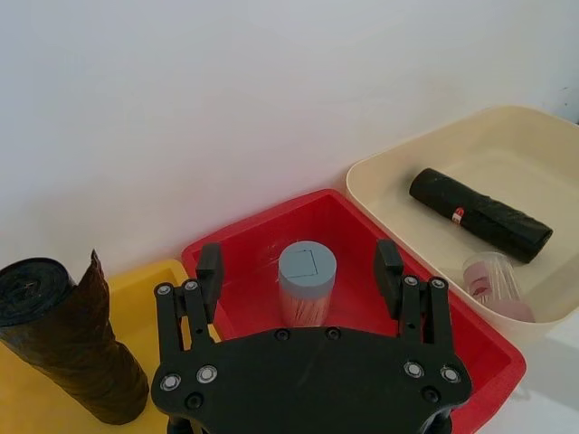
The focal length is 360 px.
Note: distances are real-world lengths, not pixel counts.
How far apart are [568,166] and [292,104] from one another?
47.6 cm

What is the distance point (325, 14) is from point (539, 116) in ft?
1.43

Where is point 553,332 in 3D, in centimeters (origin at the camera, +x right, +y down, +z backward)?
(28.8, 12.4, -38.4)

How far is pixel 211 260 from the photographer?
0.16 meters

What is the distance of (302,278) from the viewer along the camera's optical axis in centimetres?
29.4

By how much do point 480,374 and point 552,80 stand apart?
58.5cm

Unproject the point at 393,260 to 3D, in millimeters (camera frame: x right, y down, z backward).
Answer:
(47, 19, -160)

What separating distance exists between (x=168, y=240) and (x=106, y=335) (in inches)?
4.68

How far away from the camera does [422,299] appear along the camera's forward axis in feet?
0.49

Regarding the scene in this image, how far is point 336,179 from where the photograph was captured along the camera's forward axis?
0.43 meters

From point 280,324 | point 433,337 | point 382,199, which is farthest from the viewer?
point 382,199

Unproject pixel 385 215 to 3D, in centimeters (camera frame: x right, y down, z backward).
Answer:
(13.3, -0.4, -49.0)

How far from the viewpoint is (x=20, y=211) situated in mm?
236

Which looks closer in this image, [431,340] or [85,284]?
[431,340]

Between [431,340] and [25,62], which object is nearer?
[431,340]

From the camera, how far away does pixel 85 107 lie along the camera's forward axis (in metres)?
0.22

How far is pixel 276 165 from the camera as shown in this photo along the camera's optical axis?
1.173 feet

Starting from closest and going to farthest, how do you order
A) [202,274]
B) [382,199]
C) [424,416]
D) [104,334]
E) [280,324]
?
[424,416] < [202,274] < [104,334] < [280,324] < [382,199]

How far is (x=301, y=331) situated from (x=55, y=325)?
137 millimetres

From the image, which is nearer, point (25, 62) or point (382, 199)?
point (25, 62)

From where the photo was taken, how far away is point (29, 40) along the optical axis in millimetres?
188

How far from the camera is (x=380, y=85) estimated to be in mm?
388

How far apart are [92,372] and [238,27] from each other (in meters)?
0.25
